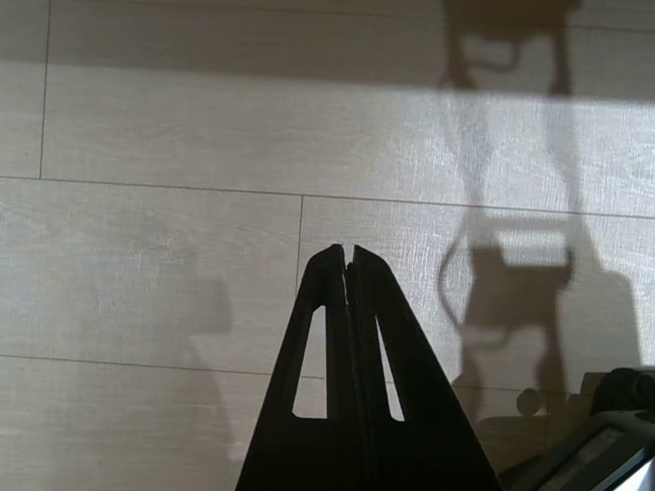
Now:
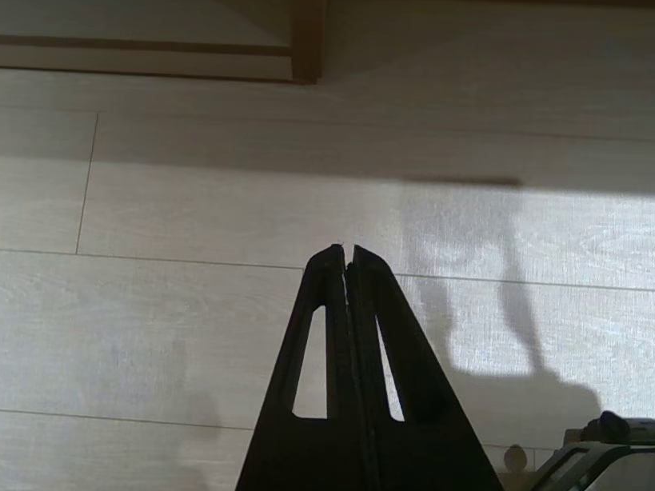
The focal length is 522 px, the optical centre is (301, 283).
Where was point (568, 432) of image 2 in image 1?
[586, 376]
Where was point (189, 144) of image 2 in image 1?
[164, 41]
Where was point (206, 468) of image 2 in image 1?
[201, 412]
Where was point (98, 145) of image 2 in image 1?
[55, 43]
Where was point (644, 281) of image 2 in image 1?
out of view
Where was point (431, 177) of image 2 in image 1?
[455, 84]
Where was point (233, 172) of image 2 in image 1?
[219, 77]
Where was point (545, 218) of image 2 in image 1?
[586, 135]
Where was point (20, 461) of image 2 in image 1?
[2, 406]
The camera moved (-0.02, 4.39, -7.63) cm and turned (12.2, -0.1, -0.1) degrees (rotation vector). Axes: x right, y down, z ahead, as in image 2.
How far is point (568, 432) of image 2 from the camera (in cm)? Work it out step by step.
Match in image 1: (586, 376)
Lens distortion: small
Corrected for the turn = (586, 376) rotated by (-12.2, 0.1, 0.1) degrees = (605, 498)
Disparity in y = 498 - 432 = 66 px
Pixels from centre = 498 - 283 = 215 px
Depth = (focal length * move down - pixels from centre * move ahead) / disparity = (522 * 4.39 - 215 * (-7.63)) / 66 = (2291.58 - (-1640.45)) / 66 = 3932.03 / 66 = 59.6 cm
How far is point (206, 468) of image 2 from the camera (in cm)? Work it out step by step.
Match in image 1: (201, 412)
Lens distortion: small
Corrected for the turn = (201, 412) rotated by (-12.2, 0.1, 0.1) degrees = (194, 538)
Disparity in y = 538 - 468 = 70 px
Pixels from centre = 538 - 283 = 255 px
Depth = (focal length * move down - pixels from centre * move ahead) / disparity = (522 * 4.39 - 255 * (-7.63)) / 70 = (2291.58 - (-1945.65)) / 70 = 4237.23 / 70 = 60.5 cm
